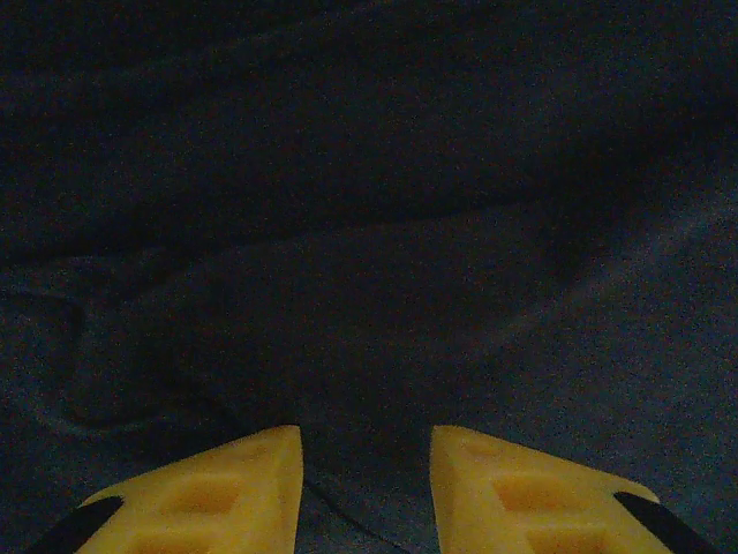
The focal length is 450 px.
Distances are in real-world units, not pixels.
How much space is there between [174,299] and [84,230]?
0.93 inches

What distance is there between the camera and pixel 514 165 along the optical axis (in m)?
0.107

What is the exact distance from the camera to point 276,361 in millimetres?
108

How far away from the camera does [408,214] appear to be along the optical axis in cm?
10.7

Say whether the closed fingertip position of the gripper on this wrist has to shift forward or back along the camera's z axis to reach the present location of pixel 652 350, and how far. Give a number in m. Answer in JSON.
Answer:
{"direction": "forward", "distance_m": 0.034}

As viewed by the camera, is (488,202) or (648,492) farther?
(488,202)

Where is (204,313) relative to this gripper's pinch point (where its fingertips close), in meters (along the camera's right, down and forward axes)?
(-0.037, -0.027, 0.011)

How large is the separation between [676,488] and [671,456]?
0.011 metres

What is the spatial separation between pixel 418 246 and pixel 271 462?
2.34 inches

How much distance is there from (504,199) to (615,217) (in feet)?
0.095

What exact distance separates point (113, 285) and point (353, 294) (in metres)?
0.054

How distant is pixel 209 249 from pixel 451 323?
61 mm

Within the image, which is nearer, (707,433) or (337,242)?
(337,242)

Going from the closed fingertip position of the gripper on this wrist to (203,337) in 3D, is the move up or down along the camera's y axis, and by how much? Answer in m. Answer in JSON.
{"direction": "up", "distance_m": 0.022}

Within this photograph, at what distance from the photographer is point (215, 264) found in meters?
0.104

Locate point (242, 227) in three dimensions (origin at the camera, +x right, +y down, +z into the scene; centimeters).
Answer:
(-2.7, -1.2, 10.3)

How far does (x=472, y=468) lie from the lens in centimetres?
7.0

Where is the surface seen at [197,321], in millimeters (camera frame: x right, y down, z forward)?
(-38, 10, 104)

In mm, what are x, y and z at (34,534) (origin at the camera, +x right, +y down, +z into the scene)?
(-76, 59, 103)

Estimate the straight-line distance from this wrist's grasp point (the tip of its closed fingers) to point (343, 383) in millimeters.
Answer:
22

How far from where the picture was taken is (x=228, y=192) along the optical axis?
10.0 centimetres

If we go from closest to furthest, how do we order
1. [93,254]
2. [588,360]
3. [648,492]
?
1. [648,492]
2. [93,254]
3. [588,360]

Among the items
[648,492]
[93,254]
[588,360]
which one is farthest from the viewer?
[588,360]

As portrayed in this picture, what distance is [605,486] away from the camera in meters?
0.065

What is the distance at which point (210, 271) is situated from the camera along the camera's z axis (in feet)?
0.340

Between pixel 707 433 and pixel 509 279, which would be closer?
pixel 509 279

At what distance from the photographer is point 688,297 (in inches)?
4.78
